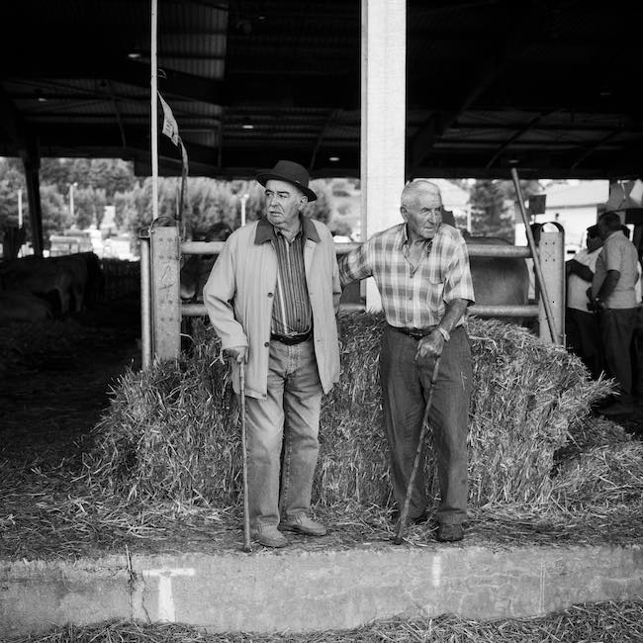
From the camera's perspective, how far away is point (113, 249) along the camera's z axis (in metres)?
59.2

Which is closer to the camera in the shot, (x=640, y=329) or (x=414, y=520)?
(x=414, y=520)

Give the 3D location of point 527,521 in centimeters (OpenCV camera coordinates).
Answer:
(108, 105, 485)

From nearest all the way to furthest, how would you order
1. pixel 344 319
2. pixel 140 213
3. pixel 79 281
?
pixel 344 319, pixel 79 281, pixel 140 213

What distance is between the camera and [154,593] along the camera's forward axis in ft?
14.0

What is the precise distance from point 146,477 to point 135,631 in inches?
36.7

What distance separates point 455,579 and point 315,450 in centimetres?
92

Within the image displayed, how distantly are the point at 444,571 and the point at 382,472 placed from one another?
2.34 ft

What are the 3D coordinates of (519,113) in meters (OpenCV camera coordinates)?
(4.01, -4.21, 18.72)

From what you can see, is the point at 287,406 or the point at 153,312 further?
the point at 153,312

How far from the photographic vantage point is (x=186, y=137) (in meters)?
21.2

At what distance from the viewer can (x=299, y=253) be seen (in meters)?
4.44

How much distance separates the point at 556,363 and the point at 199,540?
2142mm

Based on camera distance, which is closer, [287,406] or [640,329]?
[287,406]

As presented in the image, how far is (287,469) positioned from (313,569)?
53 centimetres

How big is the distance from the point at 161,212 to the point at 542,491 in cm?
4460

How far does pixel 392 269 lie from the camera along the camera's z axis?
15.0 ft

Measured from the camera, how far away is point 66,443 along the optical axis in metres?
6.52

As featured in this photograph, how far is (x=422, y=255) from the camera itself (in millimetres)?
4516

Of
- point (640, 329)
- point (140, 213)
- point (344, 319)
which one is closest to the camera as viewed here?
point (344, 319)

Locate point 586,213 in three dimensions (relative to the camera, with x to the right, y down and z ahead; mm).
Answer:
(19020, -7786, 66500)

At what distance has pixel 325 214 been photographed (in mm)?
50531

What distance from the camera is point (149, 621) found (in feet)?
14.0
